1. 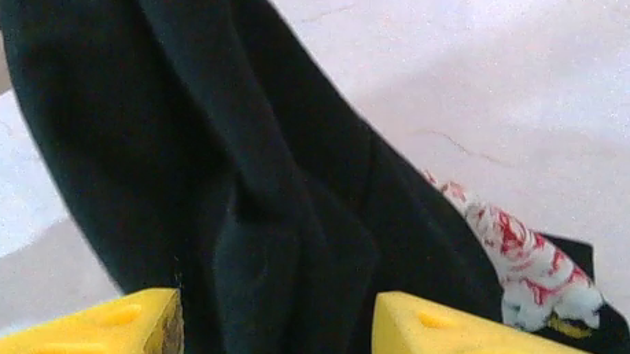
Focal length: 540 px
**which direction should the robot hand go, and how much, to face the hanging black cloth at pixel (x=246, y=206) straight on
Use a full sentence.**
The planar move that aligns the end effector with the hanging black cloth at pixel (x=246, y=206) is 7 mm to the left and 2 mm up.

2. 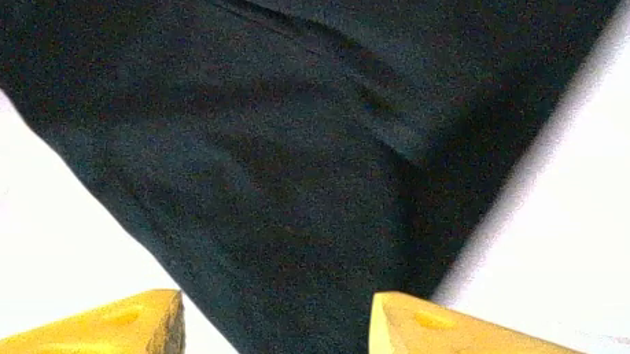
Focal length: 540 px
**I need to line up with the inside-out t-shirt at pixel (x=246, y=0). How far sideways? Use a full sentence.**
In the left-right direction, the inside-out t-shirt at pixel (x=246, y=0) is displaced from the claw by 15 mm to the left.

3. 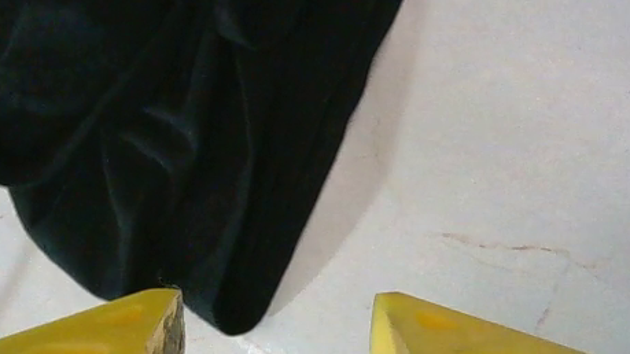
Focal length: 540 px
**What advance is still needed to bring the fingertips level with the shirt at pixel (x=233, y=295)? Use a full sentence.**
Only counting the approach direction, the shirt at pixel (x=233, y=295) is forward of the fingertip plane by 87 mm.

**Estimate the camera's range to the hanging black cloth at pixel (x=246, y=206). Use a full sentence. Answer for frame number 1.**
The estimated depth of the hanging black cloth at pixel (x=246, y=206) from the camera is 120 mm.

